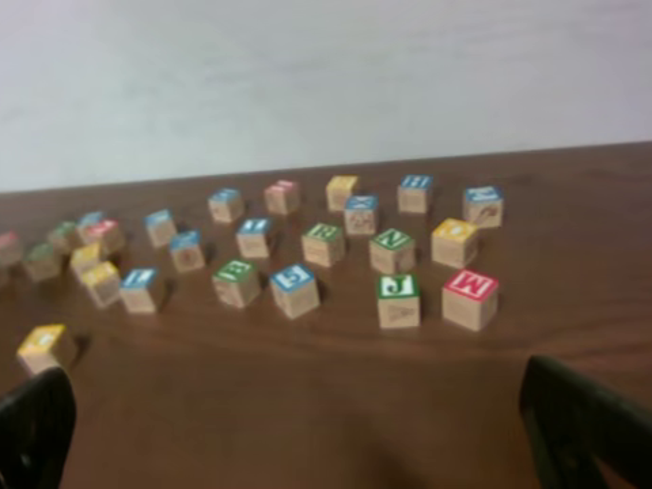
Relative to the jaws, the side-to-side position of the green block near (395, 285) is 0.081 m right.
Looking down the gripper's axis, the fingertips are behind the green block near (395, 285) by 0.223 m.
